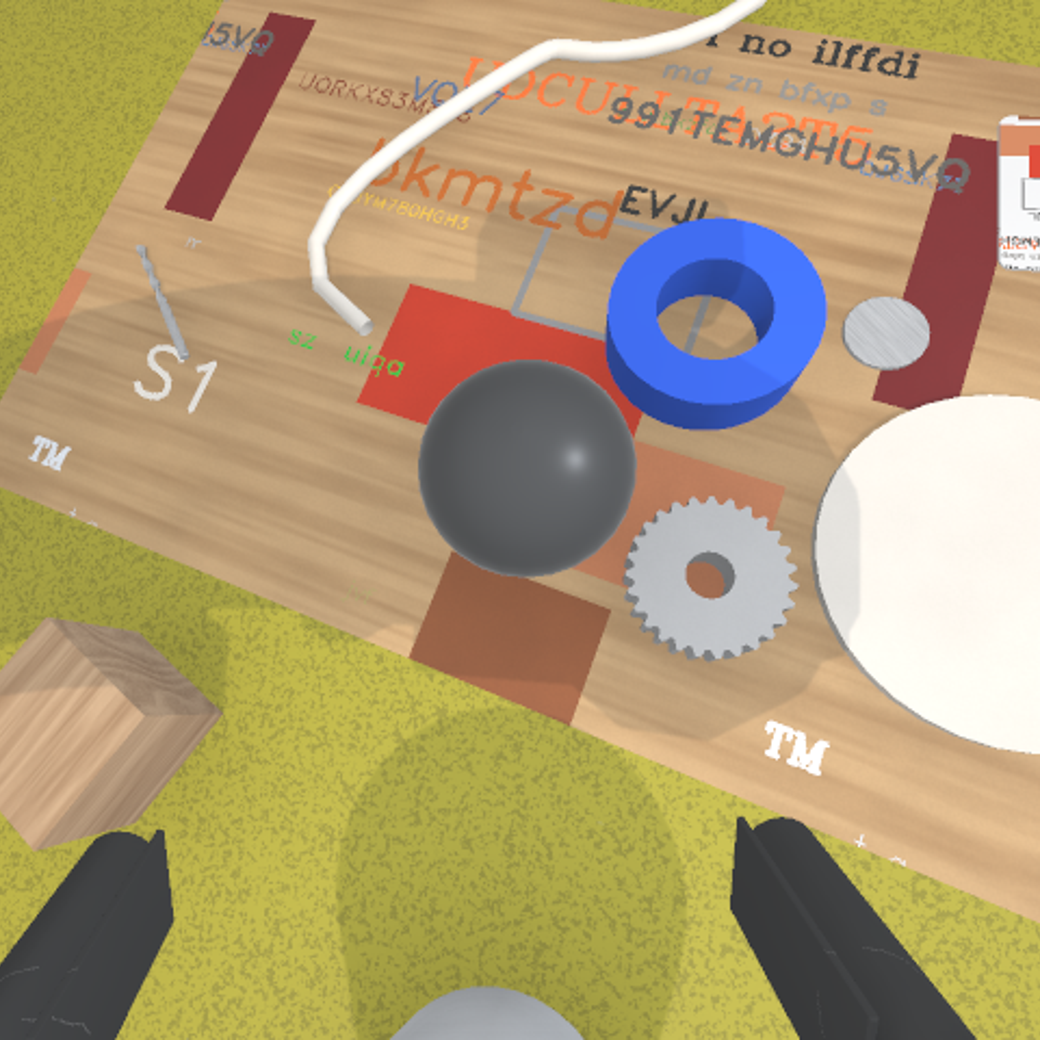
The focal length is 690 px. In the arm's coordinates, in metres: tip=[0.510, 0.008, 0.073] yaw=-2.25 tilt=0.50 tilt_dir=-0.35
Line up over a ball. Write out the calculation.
Ball: pixel (527, 469)
Going straight down, the gripper lands at: (502, 800)
Gap right in the picture: about 0.013 m
Gap up in the picture: about 0.076 m
Picture right, in the arm's axes = (cos(yaw), sin(yaw)) = (cos(-2.25), sin(-2.25)) = (-0.628, -0.778)
Picture up, in the arm's axes = (-sin(yaw), cos(yaw)) = (0.778, -0.628)
Move = gap right * picture right + gap up * picture up = 0.013 * (-0.628, -0.778) + 0.076 * (0.778, -0.628) = (0.051, -0.058) m
Target = tip + move = (0.510, 0.008) + (0.051, -0.058) = (0.561, -0.050) m
Length of the move = sqrt(0.051^2 + (-0.058)^2) = 0.077 m
Lined up already (within 0.02 m)? 0.077 >= 0.02, so no
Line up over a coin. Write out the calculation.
Coin: pixel (885, 332)
Going straight down, the gripper lands at: (502, 800)
Gap right in the picture: about 0.117 m
Gap up in the picture: about 0.129 m
Picture right, in the arm's axes = (cos(yaw), sin(yaw)) = (cos(-2.25), sin(-2.25)) = (-0.628, -0.778)
Picture up, in the arm's axes = (-sin(yaw), cos(yaw)) = (0.778, -0.628)
Move = gap right * picture right + gap up * picture up = 0.117 * (-0.628, -0.778) + 0.129 * (0.778, -0.628) = (0.027, -0.172) m
Target = tip + move = (0.510, 0.008) + (0.027, -0.172) = (0.537, -0.164) m
Length of the move = sqrt(0.027^2 + (-0.172)^2) = 0.174 m
Lined up already (within 0.02 m)? 0.174 >= 0.02, so no
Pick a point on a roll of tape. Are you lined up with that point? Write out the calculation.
Roll of tape: pixel (735, 278)
Going straight down, the gripper lands at: (502, 800)
Gap right in the picture: about 0.075 m
Gap up in the picture: about 0.146 m
Picture right, in the arm's axes = (cos(yaw), sin(yaw)) = (cos(-2.25), sin(-2.25)) = (-0.628, -0.778)
Picture up, in the arm's axes = (-sin(yaw), cos(yaw)) = (0.778, -0.628)
Move = gap right * picture right + gap up * picture up = 0.075 * (-0.628, -0.778) + 0.146 * (0.778, -0.628) = (0.066, -0.150) m
Target = tip + move = (0.510, 0.008) + (0.066, -0.150) = (0.576, -0.142) m
Length of the move = sqrt(0.066^2 + (-0.150)^2) = 0.164 m
Lined up (within 0.02 m)? 0.164 >= 0.02, so no
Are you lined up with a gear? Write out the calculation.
Gear: pixel (739, 570)
Going straight down, the gripper lands at: (502, 800)
Gap right in the picture: about 0.066 m
Gap up in the picture: about 0.058 m
Picture right, in the arm's axes = (cos(yaw), sin(yaw)) = (cos(-2.25), sin(-2.25)) = (-0.628, -0.778)
Picture up, in the arm's axes = (-sin(yaw), cos(yaw)) = (0.778, -0.628)
Move = gap right * picture right + gap up * picture up = 0.066 * (-0.628, -0.778) + 0.058 * (0.778, -0.628) = (0.004, -0.088) m
Target = tip + move = (0.510, 0.008) + (0.004, -0.088) = (0.514, -0.080) m
Length of the move = sqrt(0.004^2 + (-0.088)^2) = 0.088 m
Lined up (within 0.02 m)? 0.088 >= 0.02, so no
